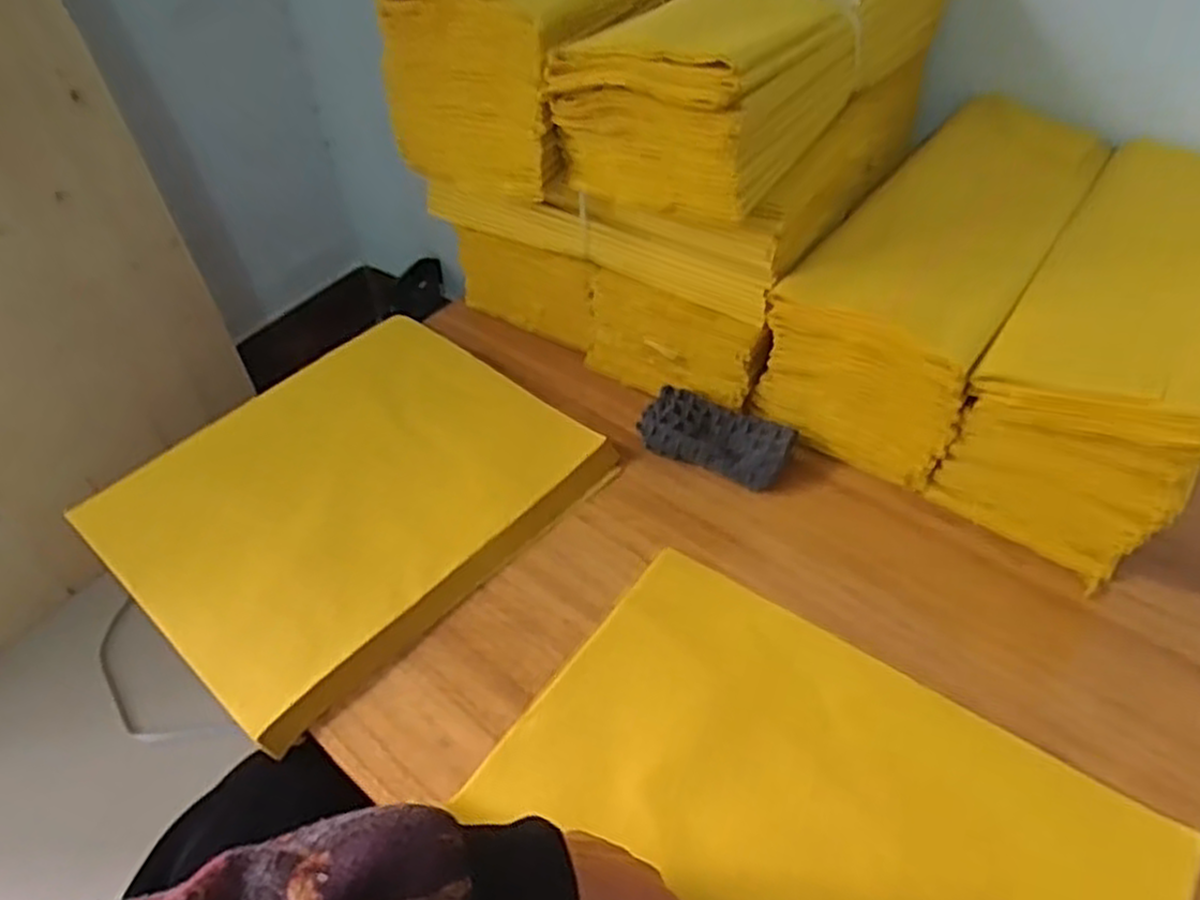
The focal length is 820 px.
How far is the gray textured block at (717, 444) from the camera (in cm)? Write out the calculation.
Edges: (642, 410), (786, 465)
Physical size ≈ 11.4 cm
Size in pixels = sqrt((786 - 642)^2 + (465 - 410)^2) = 154 px
Depth = focal length * physical size / size in pixels = 820 * 11.4 / 154 = 60.7 cm
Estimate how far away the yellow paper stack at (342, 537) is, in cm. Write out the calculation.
Edges: (177, 654), (510, 379)
Physical size ≈ 31.0 cm
Size in pixels = sqrt((510 - 177)^2 + (654 - 379)^2) = 432 px
Depth = focal length * physical size / size in pixels = 820 * 31.0 / 432 = 58.8 cm
